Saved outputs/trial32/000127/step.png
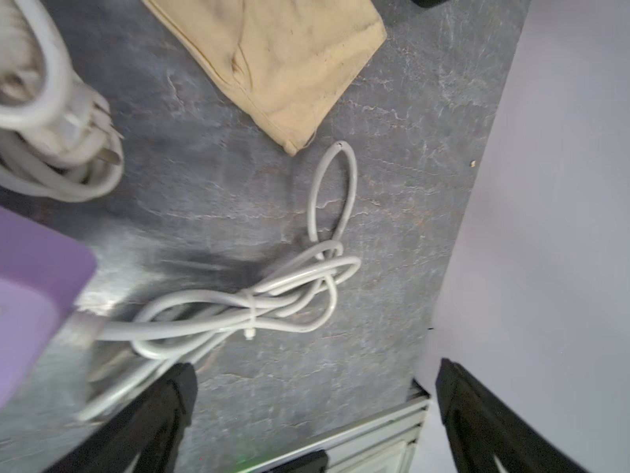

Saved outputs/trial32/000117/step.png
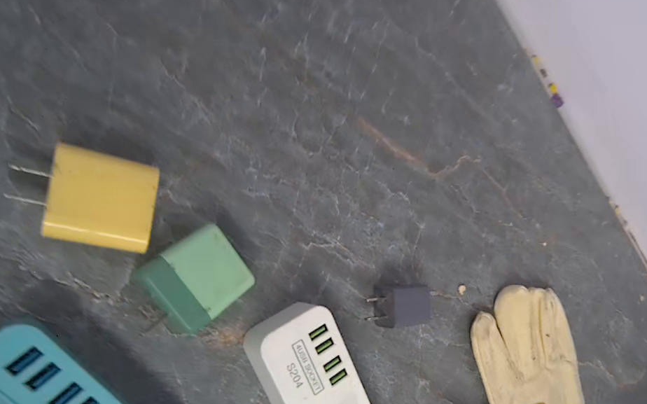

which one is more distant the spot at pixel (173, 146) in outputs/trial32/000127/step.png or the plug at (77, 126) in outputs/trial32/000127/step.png The spot at pixel (173, 146) in outputs/trial32/000127/step.png.
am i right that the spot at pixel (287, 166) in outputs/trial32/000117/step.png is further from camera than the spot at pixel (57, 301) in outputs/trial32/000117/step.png Yep.
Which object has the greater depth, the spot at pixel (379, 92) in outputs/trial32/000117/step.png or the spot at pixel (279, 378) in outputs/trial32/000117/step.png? The spot at pixel (379, 92) in outputs/trial32/000117/step.png.
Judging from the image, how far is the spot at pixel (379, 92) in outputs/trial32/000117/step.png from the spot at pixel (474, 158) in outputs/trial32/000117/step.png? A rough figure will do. 0.11 meters.
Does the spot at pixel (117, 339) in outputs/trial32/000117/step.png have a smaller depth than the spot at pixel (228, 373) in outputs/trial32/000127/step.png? Nope.
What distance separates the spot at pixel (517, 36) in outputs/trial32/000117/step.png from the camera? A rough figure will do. 0.47 meters.
